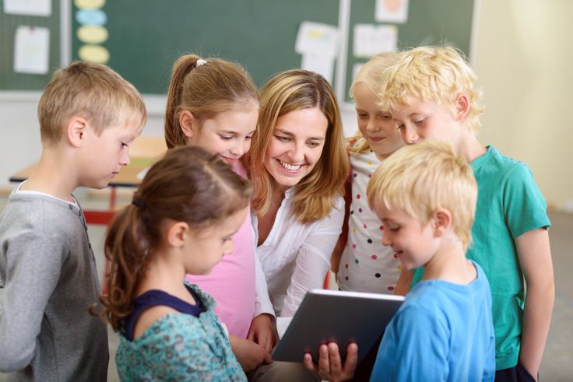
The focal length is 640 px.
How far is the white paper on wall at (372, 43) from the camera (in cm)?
480.1
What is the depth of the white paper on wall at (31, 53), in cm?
459.4
